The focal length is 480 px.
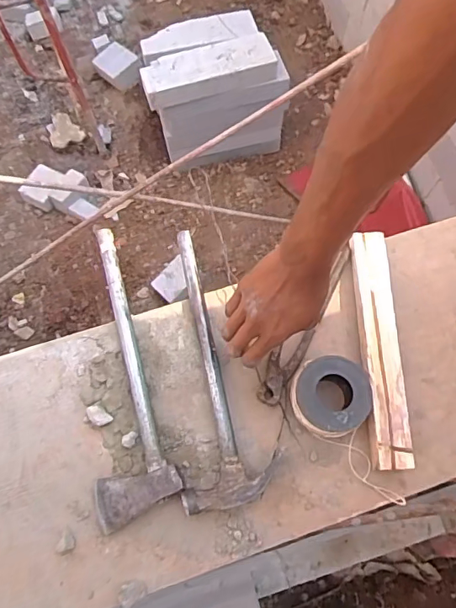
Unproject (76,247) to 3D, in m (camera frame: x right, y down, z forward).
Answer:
(-0.753, -0.282, 2.388)

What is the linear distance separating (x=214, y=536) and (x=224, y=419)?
126mm

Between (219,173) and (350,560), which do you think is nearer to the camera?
(350,560)

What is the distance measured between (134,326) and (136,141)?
2.279m

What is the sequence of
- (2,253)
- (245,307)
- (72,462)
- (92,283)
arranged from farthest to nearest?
(2,253)
(92,283)
(72,462)
(245,307)

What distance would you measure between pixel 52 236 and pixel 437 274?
2346mm

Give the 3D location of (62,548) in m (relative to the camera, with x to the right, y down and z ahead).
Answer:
(-0.179, 0.264, 0.521)

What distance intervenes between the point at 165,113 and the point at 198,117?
6.84 inches

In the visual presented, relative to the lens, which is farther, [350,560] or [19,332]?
[19,332]

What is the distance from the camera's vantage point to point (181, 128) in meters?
2.276

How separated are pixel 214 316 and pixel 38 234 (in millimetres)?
2276

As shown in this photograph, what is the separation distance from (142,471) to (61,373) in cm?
15.4

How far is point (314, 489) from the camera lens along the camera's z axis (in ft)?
1.804

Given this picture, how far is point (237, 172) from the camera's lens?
259.5cm

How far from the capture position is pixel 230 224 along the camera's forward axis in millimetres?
2362

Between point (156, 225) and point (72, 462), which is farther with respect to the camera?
point (156, 225)

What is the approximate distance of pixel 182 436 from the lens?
0.560 meters

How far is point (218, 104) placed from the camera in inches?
88.73

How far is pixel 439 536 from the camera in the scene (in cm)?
183.4

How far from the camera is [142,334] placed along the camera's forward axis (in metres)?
0.596

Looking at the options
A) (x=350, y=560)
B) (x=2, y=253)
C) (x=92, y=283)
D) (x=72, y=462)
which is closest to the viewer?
(x=72, y=462)

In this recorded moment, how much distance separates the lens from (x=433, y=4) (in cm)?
23.4

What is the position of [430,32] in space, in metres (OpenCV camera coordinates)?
(0.101, -0.135, 0.240)
